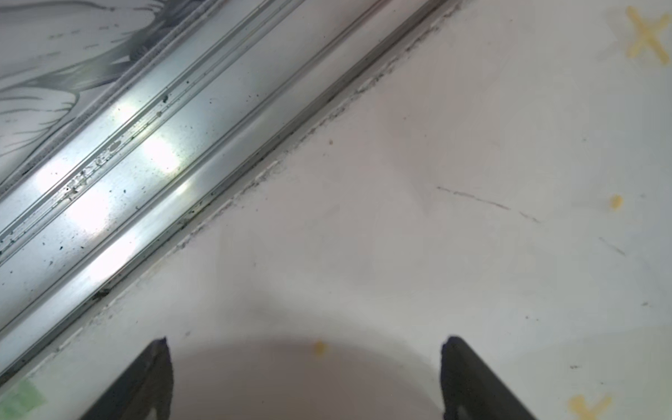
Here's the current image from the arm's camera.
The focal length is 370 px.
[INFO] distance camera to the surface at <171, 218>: 12.1 centimetres
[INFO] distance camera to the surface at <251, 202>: 12.0 centimetres
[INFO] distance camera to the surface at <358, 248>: 13.0 centimetres
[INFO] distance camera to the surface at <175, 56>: 11.0 centimetres
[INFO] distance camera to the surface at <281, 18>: 11.2 centimetres
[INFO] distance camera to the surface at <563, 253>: 14.4 centimetres
